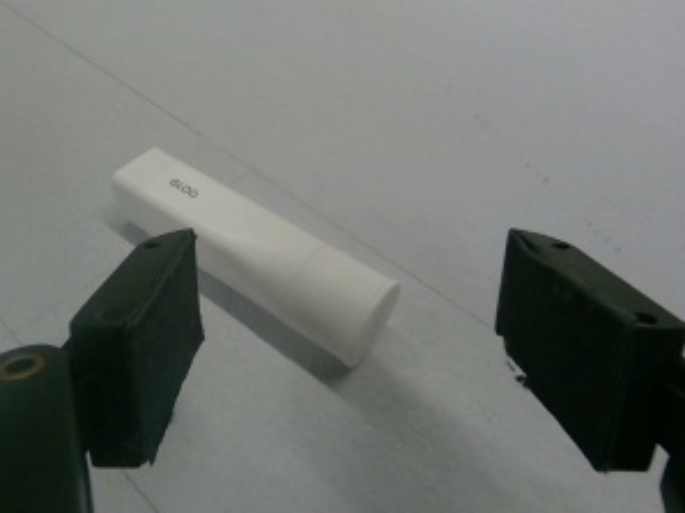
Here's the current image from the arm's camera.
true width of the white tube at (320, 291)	2cm
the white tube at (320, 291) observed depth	12cm
